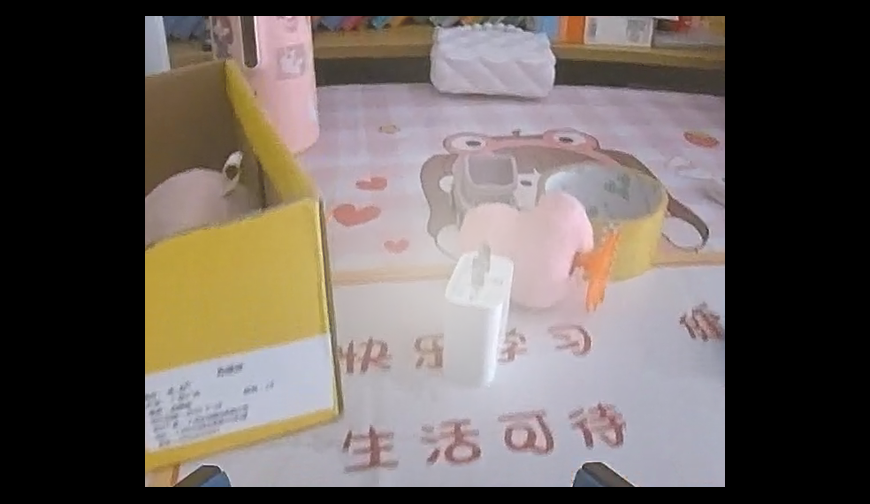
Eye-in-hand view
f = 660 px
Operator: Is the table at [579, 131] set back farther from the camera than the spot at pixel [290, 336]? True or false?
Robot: True
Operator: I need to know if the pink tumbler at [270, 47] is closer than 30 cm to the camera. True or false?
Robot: False
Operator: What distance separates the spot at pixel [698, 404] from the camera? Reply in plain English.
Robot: Roughly 31.5 cm from the viewpoint.
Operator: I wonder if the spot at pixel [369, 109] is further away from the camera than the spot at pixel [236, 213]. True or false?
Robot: True
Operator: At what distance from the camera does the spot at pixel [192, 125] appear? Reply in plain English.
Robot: About 40.5 cm.
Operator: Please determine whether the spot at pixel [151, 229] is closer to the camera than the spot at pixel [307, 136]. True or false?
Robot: True
